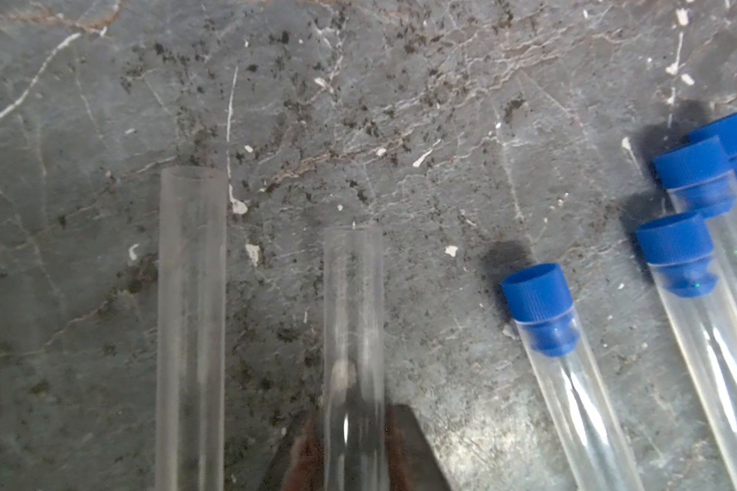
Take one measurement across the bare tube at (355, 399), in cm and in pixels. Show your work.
Real span ~ 1.6 cm
Edges: (323, 399), (383, 399)
Span in pixels = 383 - 323 = 60 px
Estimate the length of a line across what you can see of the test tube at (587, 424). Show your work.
Real span ~ 1.8 cm
Edges: (559, 435), (614, 414)
Span in pixels = sqrt((614 - 559)**2 + (435 - 414)**2) = 59 px
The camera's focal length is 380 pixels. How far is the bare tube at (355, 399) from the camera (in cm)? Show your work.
Depth = focal length * real span / span in pixels = 380 * 1.6 / 60 = 10.1 cm
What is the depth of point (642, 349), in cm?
11.2
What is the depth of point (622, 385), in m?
0.110
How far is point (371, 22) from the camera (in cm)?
11.2
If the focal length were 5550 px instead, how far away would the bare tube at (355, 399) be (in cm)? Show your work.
Depth = focal length * real span / span in pixels = 5550 * 1.6 / 60 = 148.0 cm
